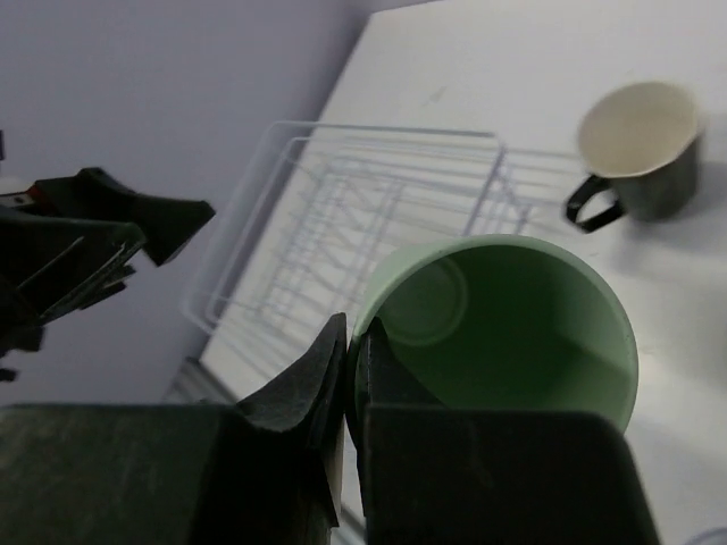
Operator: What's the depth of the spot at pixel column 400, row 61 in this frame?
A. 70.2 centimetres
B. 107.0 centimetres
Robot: A
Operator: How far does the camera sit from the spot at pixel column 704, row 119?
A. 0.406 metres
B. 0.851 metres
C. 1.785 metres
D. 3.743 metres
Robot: A
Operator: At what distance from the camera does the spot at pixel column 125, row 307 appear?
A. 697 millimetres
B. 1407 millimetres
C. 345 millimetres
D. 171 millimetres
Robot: A
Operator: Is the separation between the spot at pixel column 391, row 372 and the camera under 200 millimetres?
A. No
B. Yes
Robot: B
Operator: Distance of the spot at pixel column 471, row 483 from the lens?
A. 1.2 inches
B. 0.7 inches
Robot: A
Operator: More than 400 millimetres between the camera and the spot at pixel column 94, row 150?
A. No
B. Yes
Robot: B
